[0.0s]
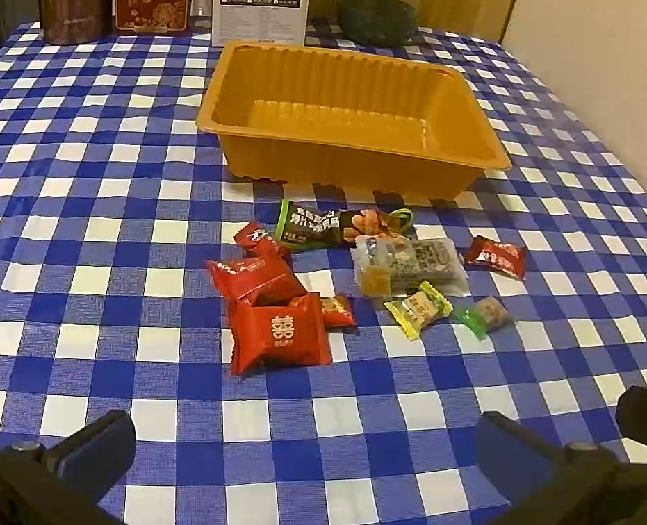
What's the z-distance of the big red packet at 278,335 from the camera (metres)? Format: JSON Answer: {"result_m": 0.314}
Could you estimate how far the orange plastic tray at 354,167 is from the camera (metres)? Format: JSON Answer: {"result_m": 0.451}
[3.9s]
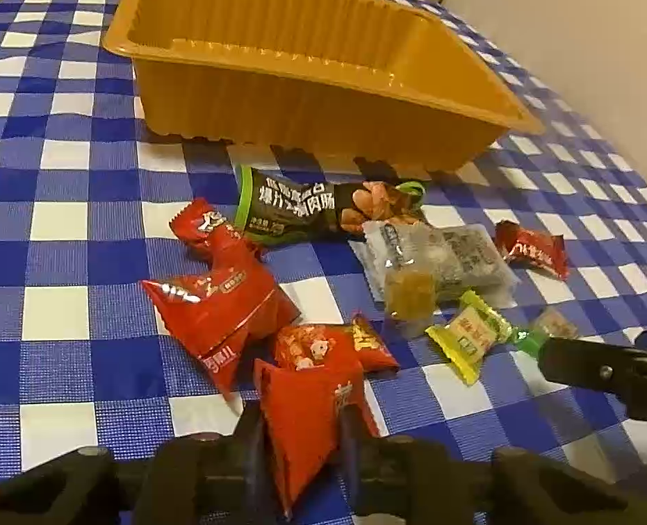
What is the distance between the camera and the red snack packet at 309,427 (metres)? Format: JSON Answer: {"result_m": 0.145}
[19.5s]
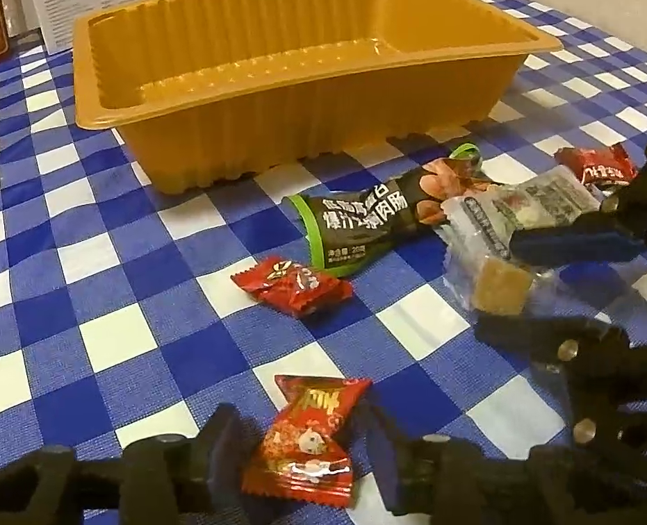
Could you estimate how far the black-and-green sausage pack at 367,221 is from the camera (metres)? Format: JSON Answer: {"result_m": 0.221}
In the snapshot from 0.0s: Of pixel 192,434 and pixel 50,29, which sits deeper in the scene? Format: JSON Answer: {"result": "pixel 50,29"}
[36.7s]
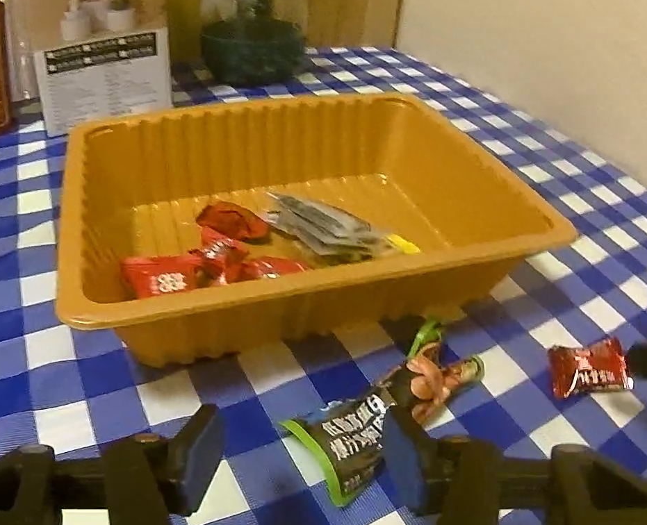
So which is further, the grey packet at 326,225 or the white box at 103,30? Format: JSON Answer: {"result": "white box"}
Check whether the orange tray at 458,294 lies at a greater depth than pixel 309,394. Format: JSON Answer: {"result": true}
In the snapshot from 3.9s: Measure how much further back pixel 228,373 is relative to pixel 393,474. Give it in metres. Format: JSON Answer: {"result_m": 0.081}
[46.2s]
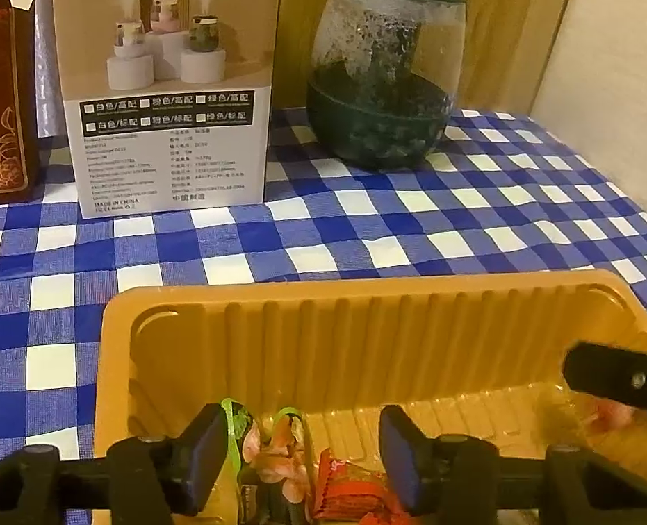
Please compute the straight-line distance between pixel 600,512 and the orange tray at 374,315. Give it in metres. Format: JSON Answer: {"result_m": 0.169}
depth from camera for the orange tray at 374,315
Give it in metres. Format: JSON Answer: {"result_m": 0.232}
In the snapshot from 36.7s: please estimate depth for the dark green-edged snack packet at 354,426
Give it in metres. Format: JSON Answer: {"result_m": 0.214}
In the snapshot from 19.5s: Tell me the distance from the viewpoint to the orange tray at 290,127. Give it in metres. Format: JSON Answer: {"result_m": 0.259}
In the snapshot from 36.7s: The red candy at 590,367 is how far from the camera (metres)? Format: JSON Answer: {"result_m": 0.263}
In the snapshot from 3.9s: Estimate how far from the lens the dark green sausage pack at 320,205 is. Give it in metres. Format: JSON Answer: {"result_m": 0.255}
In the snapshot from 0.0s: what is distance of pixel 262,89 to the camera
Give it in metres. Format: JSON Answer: {"result_m": 0.573}
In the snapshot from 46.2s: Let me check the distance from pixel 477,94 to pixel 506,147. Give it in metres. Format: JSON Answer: {"result_m": 0.092}
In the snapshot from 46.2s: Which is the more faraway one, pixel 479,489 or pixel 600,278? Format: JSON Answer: {"result": "pixel 600,278"}
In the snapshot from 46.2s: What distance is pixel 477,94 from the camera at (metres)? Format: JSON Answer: {"result_m": 0.581}
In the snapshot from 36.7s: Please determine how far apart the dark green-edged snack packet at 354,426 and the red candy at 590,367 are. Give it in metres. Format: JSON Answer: {"result_m": 0.148}
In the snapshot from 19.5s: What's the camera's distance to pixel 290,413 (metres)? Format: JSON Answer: {"result_m": 0.156}
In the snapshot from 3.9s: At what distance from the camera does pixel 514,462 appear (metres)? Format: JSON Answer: {"result_m": 0.088}
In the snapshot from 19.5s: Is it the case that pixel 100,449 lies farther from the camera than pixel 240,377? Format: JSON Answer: {"result": false}
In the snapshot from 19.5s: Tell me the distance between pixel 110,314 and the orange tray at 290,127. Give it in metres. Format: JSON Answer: {"result_m": 0.128}
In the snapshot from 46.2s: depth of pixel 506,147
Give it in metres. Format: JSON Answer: {"result_m": 0.531}
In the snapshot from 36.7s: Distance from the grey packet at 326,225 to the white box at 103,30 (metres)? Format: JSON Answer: {"result_m": 0.309}
